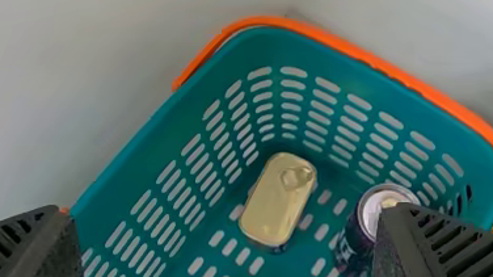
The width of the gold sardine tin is 5.6 cm.
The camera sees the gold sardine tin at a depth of 52.9 cm.
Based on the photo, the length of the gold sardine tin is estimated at 10.3 cm.
